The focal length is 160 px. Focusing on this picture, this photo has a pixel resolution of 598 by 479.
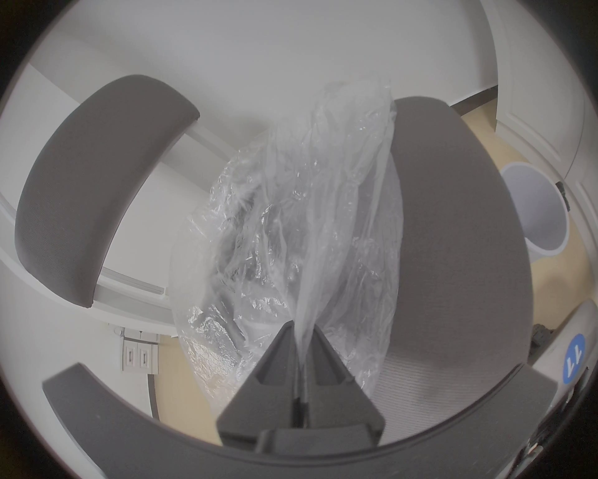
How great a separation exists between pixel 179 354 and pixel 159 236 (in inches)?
53.30

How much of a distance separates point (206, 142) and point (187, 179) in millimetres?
86

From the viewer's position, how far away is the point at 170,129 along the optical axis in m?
0.199

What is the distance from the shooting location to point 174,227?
0.349 meters

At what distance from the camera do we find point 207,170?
0.995 ft

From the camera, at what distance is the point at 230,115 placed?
0.403 metres

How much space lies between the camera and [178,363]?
3.199 feet

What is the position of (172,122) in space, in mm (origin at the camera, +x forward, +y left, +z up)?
(199, 221, 207)

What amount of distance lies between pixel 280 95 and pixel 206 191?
0.379 metres

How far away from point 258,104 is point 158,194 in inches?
15.17

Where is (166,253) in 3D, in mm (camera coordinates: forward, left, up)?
(416, 411, -40)

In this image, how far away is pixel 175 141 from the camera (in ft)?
0.738

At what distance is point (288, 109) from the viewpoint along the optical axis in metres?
0.433

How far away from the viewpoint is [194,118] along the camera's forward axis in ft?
0.776

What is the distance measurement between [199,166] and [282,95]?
34.5cm

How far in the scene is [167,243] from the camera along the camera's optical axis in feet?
1.257

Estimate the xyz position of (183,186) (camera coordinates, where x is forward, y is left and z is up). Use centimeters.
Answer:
(27.8, 23.4, 10.9)

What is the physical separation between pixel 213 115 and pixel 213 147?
23.3 centimetres
